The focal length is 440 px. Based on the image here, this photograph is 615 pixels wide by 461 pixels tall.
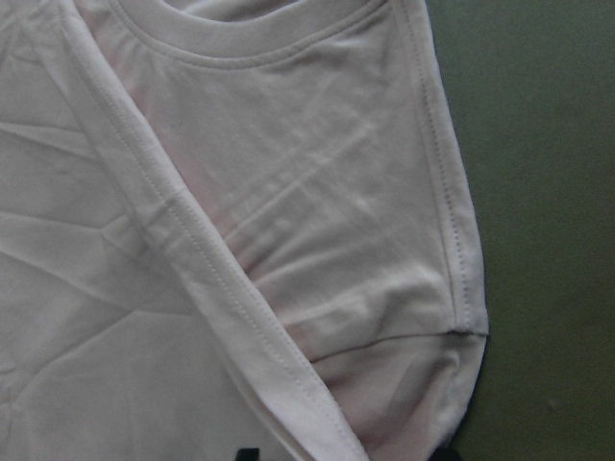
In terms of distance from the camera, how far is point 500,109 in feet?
0.507

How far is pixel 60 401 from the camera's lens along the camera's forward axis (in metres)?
0.185

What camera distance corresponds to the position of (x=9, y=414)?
0.192 meters

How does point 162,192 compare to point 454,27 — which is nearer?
point 454,27

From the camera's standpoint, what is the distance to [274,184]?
173 millimetres

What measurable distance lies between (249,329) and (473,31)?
0.136m

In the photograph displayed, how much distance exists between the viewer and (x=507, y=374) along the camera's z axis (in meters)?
0.142

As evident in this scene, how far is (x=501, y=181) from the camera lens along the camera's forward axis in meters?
0.151

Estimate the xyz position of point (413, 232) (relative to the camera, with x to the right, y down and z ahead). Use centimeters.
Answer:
(3.7, 0.1, 15.6)

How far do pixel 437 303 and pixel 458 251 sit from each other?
19mm

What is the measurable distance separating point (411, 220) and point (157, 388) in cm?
11.8

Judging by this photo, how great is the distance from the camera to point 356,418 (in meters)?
0.152

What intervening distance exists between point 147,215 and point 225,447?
0.315ft

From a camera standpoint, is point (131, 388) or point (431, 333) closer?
point (431, 333)

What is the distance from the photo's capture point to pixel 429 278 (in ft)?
0.499

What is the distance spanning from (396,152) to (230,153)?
66 millimetres

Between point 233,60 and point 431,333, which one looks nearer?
point 431,333

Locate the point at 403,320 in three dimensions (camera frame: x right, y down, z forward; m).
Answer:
(0.032, 0.031, 0.153)

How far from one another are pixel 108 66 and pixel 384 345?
0.171m

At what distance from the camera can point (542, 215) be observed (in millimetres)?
146

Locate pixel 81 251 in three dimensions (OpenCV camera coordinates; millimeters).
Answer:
(-99, 10, 193)
